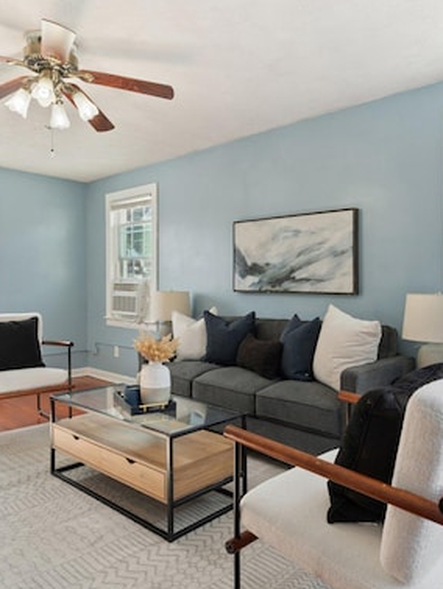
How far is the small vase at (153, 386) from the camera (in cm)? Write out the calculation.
Endpoints: (155, 361), (155, 406)
Actual size: about 27.0 cm
Size in pixels = 406 - 361 = 45 px
Focal length: about 450 px
Depth = focal length * actual size / size in pixels = 450 * 27.0 / 45 = 270.0 cm
